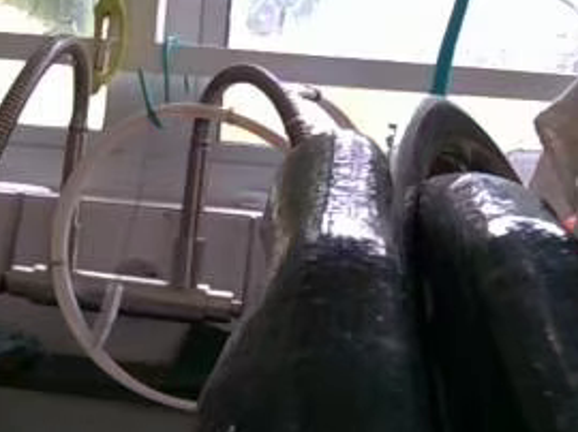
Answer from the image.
depth margin the surface at (24, 35) over the surface at (482, 240):
63.9 centimeters
measured depth of the surface at (195, 65):
67.9 centimeters
depth of the surface at (448, 189):
8.4 centimeters
real distance the surface at (37, 353) to the surface at (24, 35):
26.2 centimeters
3D dist the surface at (448, 189) to the surface at (495, 11):
65.8 centimeters
